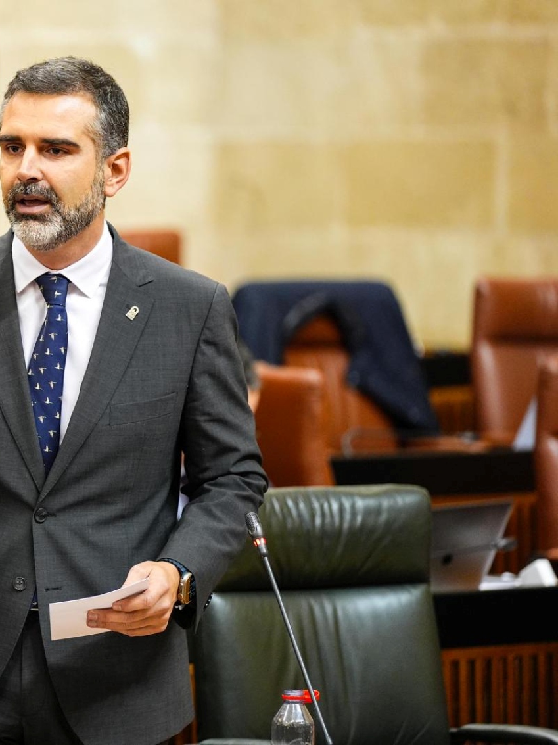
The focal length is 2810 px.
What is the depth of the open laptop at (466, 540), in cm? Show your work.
Edge pixels: (472, 503), (472, 590)
Actual size ≈ 18.1 cm
Size in the image = 590 − 503 = 87 px
Distance from the camera = focal length × actual size ÷ size in the image = 2810 × 18.1 ÷ 87 = 584.6 cm
